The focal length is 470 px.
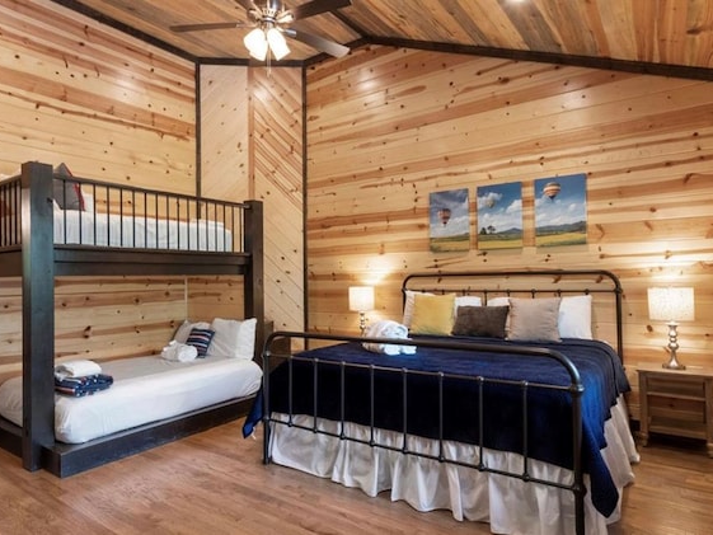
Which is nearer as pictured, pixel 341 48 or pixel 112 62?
pixel 341 48

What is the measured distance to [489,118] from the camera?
422 centimetres

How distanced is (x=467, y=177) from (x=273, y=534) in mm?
3284

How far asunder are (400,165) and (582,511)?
342 centimetres

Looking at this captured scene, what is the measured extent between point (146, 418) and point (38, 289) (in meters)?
1.14

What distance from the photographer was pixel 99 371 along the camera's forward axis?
3.31 metres

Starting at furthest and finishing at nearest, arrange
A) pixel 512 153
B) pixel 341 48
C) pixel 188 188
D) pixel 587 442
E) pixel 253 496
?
pixel 188 188
pixel 512 153
pixel 341 48
pixel 253 496
pixel 587 442

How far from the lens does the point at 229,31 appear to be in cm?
461

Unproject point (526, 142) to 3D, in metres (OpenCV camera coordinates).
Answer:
(1.43, -1.05, 4.05)

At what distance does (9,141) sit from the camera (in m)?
3.76

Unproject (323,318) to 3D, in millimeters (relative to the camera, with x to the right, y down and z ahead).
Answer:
(-366, 554, 5145)

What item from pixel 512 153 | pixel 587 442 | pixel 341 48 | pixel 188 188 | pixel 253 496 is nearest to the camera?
pixel 587 442

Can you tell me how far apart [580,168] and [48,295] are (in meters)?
3.97

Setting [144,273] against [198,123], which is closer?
[144,273]

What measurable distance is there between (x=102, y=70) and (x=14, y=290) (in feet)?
7.25

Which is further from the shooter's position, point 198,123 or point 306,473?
point 198,123

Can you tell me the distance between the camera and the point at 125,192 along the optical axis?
459 cm

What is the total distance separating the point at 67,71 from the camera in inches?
164

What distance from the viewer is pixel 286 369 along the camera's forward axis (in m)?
2.97

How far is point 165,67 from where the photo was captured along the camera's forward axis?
16.3 ft

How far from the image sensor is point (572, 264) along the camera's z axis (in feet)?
12.6

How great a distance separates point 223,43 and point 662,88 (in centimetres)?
402

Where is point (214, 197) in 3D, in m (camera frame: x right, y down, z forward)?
(-1.60, -0.78, 5.23)
